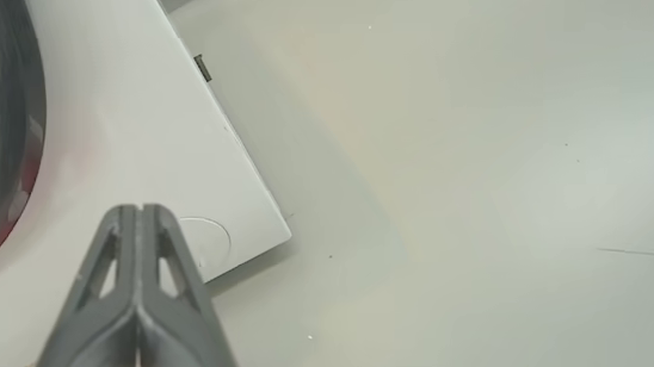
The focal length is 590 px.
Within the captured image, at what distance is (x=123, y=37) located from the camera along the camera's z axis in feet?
1.428

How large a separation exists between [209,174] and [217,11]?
66.7cm

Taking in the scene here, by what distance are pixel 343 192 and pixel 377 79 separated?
0.654 feet

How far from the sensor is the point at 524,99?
2.409 ft

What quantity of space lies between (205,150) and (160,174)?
0.047m

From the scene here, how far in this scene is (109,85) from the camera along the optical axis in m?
0.450

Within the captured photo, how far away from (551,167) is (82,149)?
1.508ft

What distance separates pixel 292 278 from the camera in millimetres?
654

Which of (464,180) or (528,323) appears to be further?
(464,180)

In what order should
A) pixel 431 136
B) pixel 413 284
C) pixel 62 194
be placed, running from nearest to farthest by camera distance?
pixel 62 194 → pixel 413 284 → pixel 431 136

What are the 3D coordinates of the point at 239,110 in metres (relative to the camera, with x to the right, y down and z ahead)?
(-0.131, -0.112, 0.889)

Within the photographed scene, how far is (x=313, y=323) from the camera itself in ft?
1.996

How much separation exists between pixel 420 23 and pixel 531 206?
0.364 meters

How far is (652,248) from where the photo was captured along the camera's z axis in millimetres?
571

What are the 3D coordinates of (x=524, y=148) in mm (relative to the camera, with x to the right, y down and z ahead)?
(197, -36, 686)

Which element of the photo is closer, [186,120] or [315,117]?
[186,120]

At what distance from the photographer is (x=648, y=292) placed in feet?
1.784

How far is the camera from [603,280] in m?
0.562

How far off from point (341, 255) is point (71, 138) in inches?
12.62

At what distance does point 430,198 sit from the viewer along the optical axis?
67.7cm

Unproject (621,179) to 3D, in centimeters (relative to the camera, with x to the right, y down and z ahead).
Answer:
(26.3, -0.3, 62.9)

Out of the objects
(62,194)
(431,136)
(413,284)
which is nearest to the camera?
(62,194)
